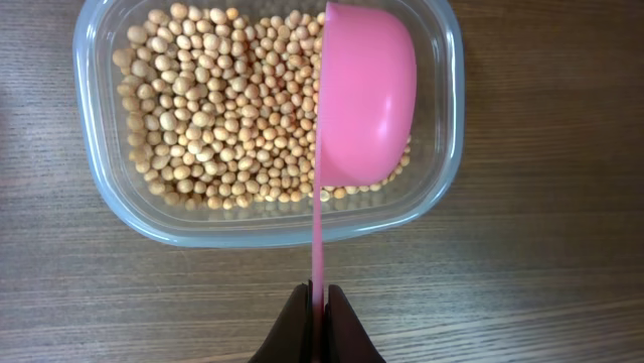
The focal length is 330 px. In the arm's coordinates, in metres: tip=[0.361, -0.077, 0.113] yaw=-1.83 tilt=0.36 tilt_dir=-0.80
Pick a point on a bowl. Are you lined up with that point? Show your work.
Bowl: at (272, 225)
Spot straight below the gripper: (295, 242)
Offset right in the picture ≈ -0.010 m
Offset up in the picture ≈ 0.008 m
Picture right, in the arm's axes = (cos(yaw), sin(yaw)) = (cos(-1.83), sin(-1.83)) = (-0.256, -0.967)
Picture up, in the arm's axes = (-sin(yaw), cos(yaw)) = (0.967, -0.256)
Move = offset right × picture right + offset up × picture up = -0.010 × (-0.256, -0.967) + 0.008 × (0.967, -0.256) = (0.010, 0.008) m
New position = tip + move = (0.361, -0.077) + (0.010, 0.008) = (0.371, -0.069) m
Length of the move = √(0.010² + 0.008²) = 0.013 m
Lined up (within 0.02 m)? 0.013 < 0.02, so yes
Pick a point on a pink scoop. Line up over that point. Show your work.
Pink scoop: at (367, 81)
Spot straight below the gripper: (295, 242)
Offset right in the picture ≈ 0.018 m
Offset up in the picture ≈ 0.065 m
Picture right, in the arm's axes = (cos(yaw), sin(yaw)) = (cos(-1.83), sin(-1.83)) = (-0.256, -0.967)
Picture up, in the arm's axes = (-sin(yaw), cos(yaw)) = (0.967, -0.256)
Move = offset right × picture right + offset up × picture up = 0.018 × (-0.256, -0.967) + 0.065 × (0.967, -0.256) = (0.058, -0.034) m
New position = tip + move = (0.361, -0.077) + (0.058, -0.034) = (0.419, -0.111) m
Length of the move = √(0.058² + (-0.034)²) = 0.067 m
Lined up before the move (within 0.02 m)? 0.067 ≥ 0.02, so no
